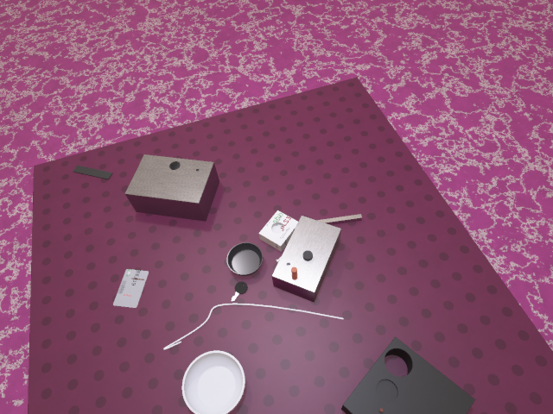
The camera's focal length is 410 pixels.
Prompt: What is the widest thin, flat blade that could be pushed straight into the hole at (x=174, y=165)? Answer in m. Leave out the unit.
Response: 0.027

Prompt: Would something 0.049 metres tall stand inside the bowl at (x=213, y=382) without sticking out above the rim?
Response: No

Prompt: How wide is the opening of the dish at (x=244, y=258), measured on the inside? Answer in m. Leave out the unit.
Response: 0.075

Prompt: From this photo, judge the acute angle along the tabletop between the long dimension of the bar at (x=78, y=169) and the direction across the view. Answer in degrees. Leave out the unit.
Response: 17

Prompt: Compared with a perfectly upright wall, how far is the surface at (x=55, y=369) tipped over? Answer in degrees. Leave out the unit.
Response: 90

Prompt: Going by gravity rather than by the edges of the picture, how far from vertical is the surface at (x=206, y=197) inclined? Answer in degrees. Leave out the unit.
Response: 1

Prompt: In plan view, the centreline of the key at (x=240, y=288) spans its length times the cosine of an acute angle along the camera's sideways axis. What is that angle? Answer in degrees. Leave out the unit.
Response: 67

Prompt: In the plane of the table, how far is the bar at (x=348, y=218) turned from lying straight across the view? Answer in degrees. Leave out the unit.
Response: 7

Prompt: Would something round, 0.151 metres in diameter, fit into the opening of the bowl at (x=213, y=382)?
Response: No

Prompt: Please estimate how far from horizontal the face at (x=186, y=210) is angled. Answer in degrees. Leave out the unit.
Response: 90

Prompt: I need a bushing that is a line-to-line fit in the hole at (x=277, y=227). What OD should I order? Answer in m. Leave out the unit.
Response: 0.030

